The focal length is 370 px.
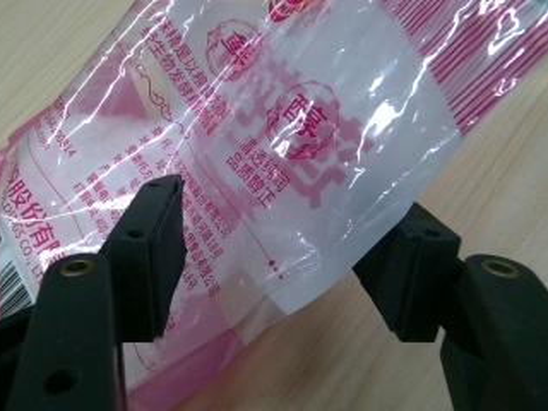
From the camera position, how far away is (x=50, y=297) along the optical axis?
0.060 m

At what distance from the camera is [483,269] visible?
0.072 m

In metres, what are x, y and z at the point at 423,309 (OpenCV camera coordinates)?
(0.031, 0.022, 0.080)

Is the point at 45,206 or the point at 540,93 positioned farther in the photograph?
the point at 540,93

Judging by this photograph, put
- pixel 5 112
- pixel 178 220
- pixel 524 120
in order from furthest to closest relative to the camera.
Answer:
pixel 5 112
pixel 524 120
pixel 178 220

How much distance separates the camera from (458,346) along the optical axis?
72 mm

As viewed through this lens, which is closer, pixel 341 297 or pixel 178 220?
pixel 178 220

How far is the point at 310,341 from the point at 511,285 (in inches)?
2.91

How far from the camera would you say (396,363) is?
12.1 cm

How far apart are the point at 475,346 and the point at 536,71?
0.471 feet

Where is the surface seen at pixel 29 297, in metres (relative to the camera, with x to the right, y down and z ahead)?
(-0.068, 0.026, 0.098)

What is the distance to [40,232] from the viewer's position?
0.383 feet

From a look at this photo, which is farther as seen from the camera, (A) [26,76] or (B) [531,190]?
(A) [26,76]

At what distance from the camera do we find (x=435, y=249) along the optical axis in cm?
7.6

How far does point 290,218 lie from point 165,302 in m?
0.039

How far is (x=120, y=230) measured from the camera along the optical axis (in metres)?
0.074

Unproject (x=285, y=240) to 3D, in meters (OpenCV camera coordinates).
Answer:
(0.003, 0.009, 0.099)

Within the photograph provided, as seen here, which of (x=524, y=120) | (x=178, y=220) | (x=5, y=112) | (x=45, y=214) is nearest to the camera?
(x=178, y=220)

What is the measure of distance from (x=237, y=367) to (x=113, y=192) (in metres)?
0.073

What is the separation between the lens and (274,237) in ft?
0.329

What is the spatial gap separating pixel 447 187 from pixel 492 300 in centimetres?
9.0

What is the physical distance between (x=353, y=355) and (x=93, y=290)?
9.1 cm

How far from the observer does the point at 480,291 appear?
6.6cm
